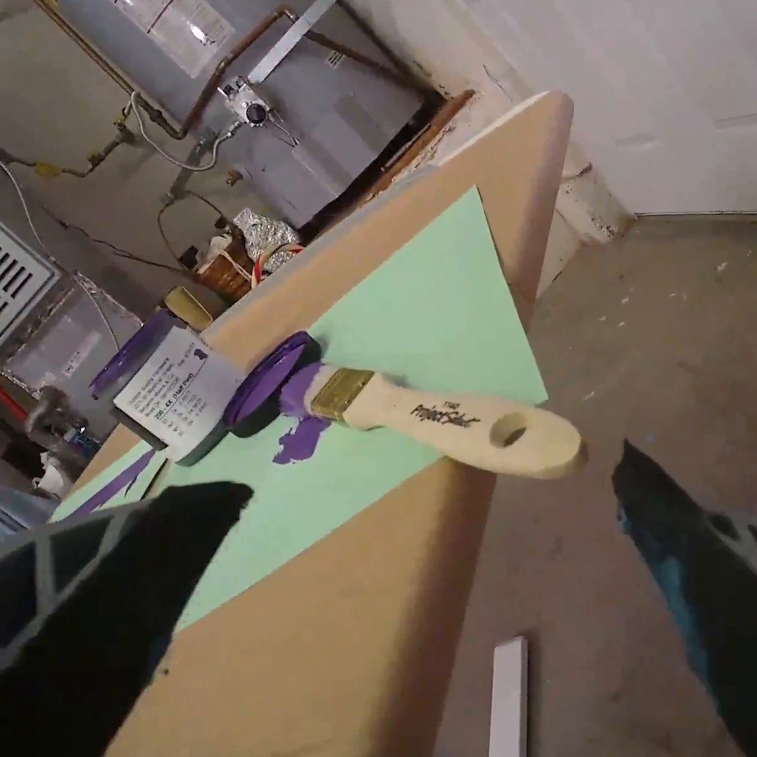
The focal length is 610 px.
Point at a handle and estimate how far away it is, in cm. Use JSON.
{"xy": [502, 435], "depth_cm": 16.0}
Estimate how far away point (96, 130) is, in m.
2.04
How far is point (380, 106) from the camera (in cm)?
180.0
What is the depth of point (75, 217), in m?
2.07
